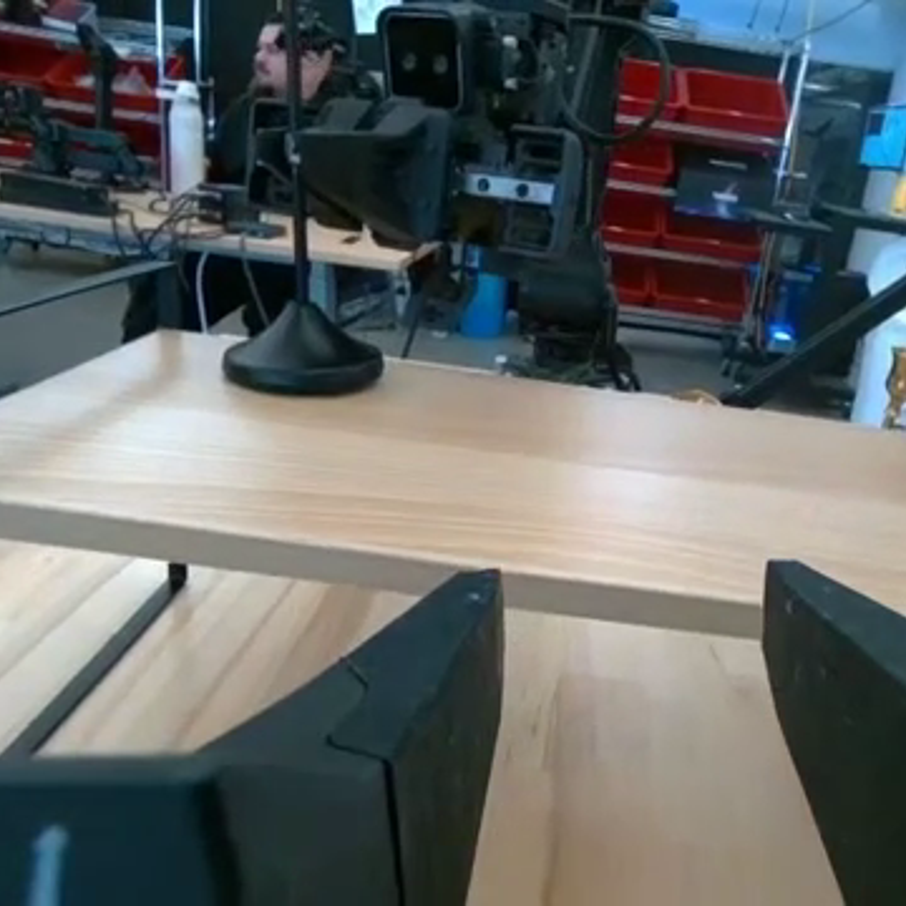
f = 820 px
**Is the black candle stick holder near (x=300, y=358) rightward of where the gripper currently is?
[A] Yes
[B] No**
[B] No

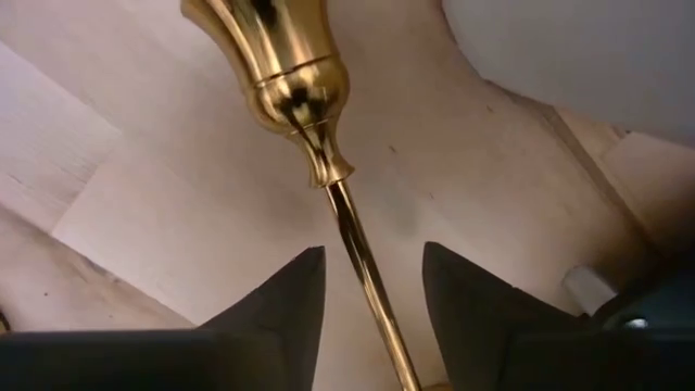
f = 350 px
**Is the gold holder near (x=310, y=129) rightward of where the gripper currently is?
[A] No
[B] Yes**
[A] No

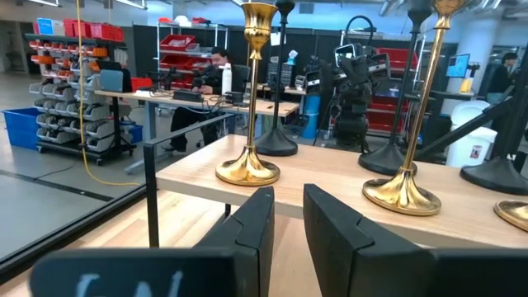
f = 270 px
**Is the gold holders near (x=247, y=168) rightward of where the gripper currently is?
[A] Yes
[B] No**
[B] No

